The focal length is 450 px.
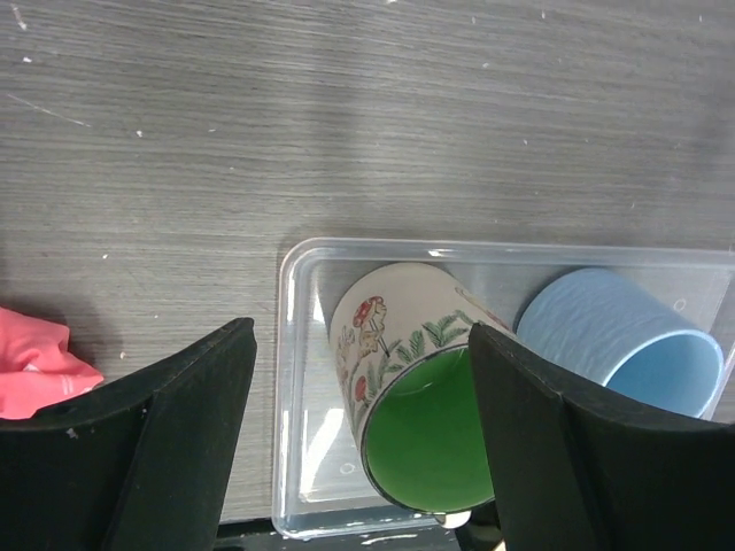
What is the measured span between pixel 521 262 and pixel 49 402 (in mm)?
297

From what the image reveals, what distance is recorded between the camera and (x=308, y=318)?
0.973 feet

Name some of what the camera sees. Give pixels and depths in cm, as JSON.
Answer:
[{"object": "green-inside cup", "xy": [431, 431], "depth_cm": 27.9}, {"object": "blue cup", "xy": [626, 351], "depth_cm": 25.3}]

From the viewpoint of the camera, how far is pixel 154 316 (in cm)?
27.4

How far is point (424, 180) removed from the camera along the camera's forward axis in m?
0.279

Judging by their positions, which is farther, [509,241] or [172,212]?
[509,241]

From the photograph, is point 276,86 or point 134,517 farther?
point 276,86

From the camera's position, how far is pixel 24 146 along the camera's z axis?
0.226 metres

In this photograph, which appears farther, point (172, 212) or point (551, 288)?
point (551, 288)

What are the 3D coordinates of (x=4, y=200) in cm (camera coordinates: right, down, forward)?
(-19.0, -4.1, 23.3)

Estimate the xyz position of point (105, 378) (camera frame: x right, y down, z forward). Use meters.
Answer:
(-0.166, 0.063, 0.282)

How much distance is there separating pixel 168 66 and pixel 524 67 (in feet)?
0.651

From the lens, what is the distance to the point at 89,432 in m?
0.061

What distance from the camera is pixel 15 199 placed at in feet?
0.767

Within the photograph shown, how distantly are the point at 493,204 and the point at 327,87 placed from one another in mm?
128

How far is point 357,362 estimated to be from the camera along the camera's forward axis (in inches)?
9.01

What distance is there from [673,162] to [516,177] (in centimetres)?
12.1

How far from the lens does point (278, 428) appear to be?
322mm
